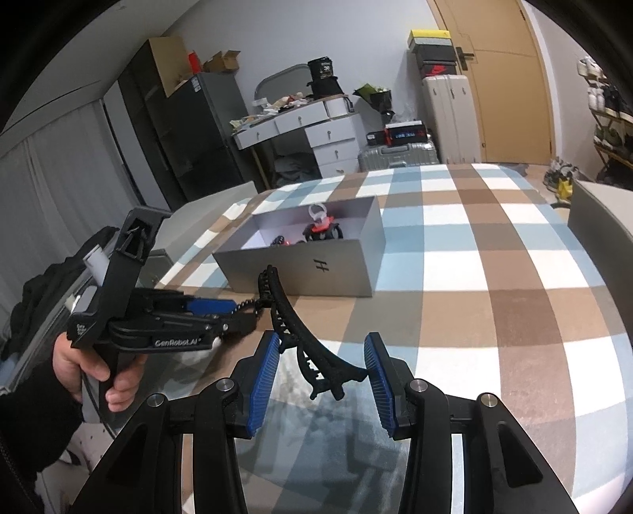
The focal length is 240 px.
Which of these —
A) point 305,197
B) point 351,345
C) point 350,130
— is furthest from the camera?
point 350,130

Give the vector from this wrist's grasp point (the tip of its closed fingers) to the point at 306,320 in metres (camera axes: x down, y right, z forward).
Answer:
(0.008, -0.017, 0.103)

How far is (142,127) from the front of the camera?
1.807 metres

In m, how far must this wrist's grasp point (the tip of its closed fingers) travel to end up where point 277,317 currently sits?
0.033

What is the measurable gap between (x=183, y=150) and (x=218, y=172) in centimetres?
51.1

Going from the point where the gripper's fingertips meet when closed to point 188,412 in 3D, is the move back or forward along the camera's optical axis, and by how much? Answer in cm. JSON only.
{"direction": "back", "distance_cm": 6.7}

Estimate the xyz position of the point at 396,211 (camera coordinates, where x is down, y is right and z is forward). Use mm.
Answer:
(-98, 113, 357)

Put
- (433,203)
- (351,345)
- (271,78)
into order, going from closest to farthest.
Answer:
1. (351,345)
2. (433,203)
3. (271,78)

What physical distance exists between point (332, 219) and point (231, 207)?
43.9 centimetres

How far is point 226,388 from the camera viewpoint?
71 mm

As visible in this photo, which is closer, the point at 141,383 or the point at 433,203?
the point at 141,383

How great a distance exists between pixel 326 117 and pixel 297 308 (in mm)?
1595

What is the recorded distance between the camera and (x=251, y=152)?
1.915 metres

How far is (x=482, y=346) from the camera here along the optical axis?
0.494 feet

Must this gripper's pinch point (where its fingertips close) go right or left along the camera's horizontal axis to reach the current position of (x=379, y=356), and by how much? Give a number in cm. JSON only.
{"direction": "right", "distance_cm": 2.1}

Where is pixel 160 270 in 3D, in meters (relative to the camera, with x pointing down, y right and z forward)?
(-0.012, -0.426, 0.536)

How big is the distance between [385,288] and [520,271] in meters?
0.147

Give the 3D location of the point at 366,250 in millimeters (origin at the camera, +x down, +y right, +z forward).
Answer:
(-22, 38, 212)

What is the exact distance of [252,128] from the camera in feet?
5.249

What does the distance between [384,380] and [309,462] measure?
4.03 inches

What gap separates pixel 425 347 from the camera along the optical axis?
0.170m

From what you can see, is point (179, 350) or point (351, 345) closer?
point (179, 350)

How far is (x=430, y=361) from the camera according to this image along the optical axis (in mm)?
159

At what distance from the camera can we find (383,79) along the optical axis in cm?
143.9

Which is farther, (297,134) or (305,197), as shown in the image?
(297,134)

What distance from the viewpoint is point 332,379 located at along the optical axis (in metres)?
0.110

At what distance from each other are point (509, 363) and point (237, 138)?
2.139 meters
